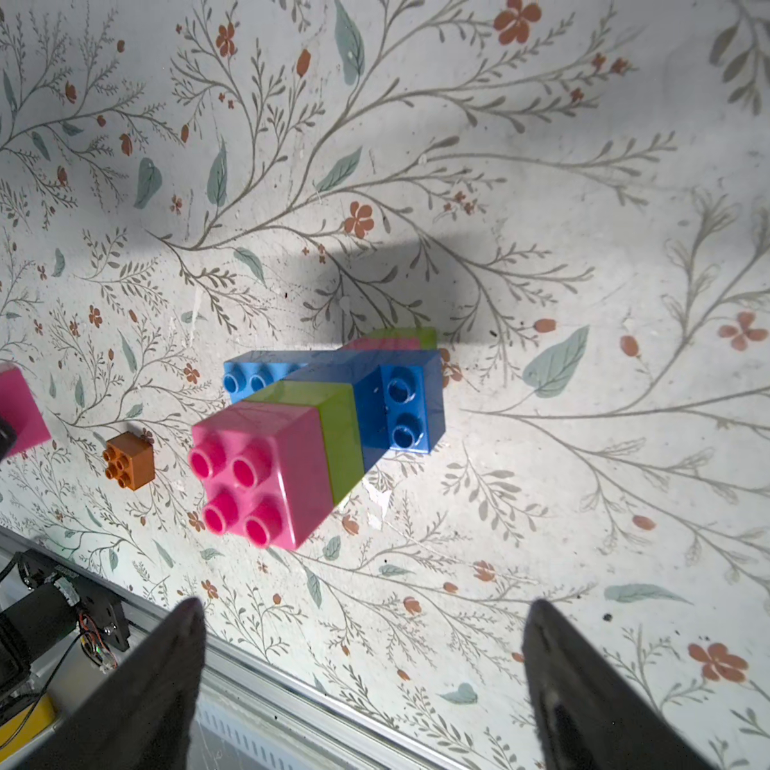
### Determine if the held pink brick at (0, 405) is positioned left of the end effector. Format: JSON
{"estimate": true}

### Tell me the distance from the viewpoint to the held pink brick at (0, 405). Report lengths in centimetres. Format: JSON
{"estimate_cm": 17}

